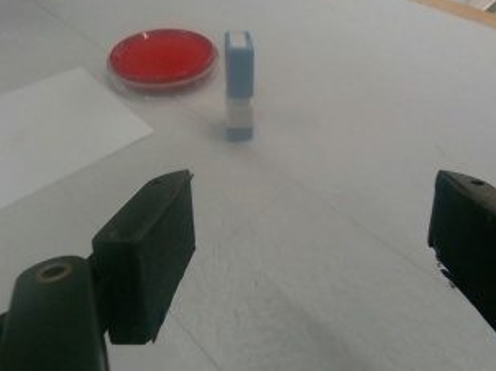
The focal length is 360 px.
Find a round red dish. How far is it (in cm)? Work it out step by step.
Location: (161, 56)
Opposite edges: (110, 56), (214, 56)
Size in the image = 214 - 110 = 104 px
Real size ~ 7.5 cm
Depth = focal length * real size / size in the image = 360 * 7.5 / 104 = 26.0 cm
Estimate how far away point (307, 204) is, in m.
0.190
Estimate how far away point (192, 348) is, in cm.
13.8
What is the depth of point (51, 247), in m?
0.166
